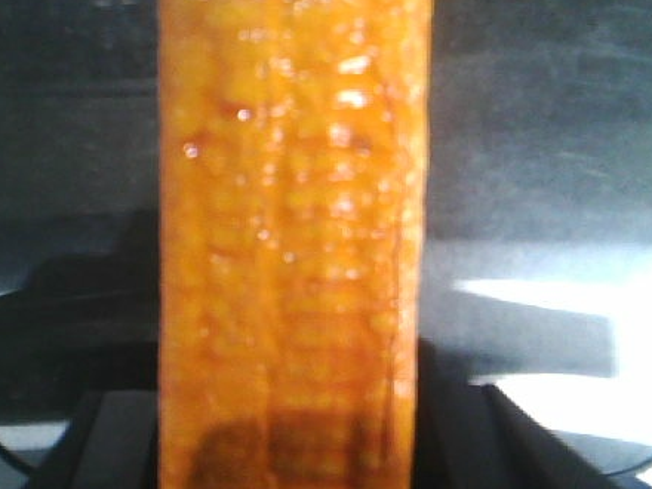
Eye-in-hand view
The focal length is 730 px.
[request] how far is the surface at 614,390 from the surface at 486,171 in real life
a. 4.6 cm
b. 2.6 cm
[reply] a. 4.6 cm
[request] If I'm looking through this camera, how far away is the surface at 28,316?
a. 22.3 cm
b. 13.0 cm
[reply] b. 13.0 cm
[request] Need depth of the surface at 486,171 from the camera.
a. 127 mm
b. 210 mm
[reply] a. 127 mm
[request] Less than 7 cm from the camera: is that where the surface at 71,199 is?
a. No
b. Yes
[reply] a. No
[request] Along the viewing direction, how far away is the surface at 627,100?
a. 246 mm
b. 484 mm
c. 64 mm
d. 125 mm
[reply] d. 125 mm
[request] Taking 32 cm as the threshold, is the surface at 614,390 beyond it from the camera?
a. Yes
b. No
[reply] b. No
